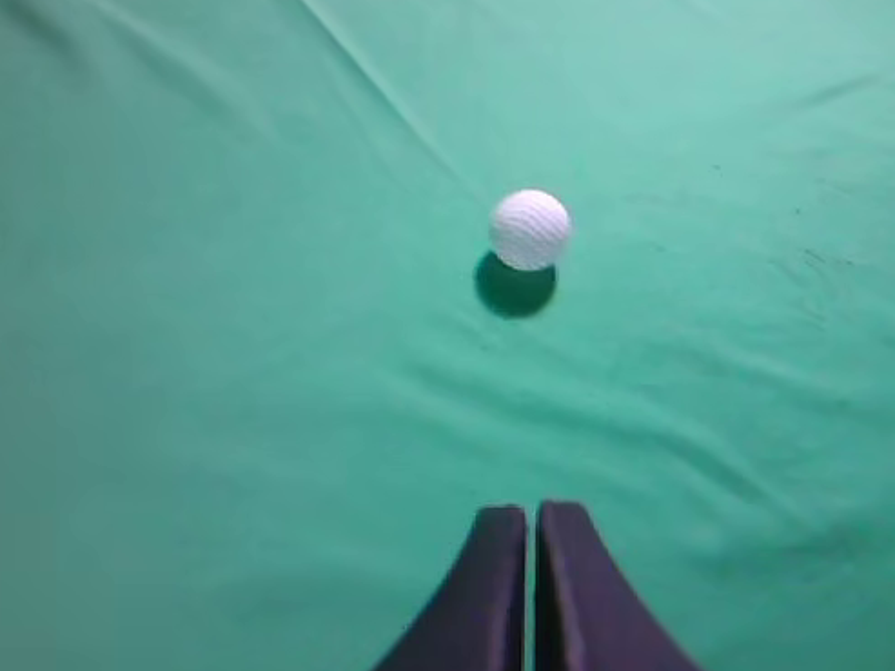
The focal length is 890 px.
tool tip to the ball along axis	12 inches
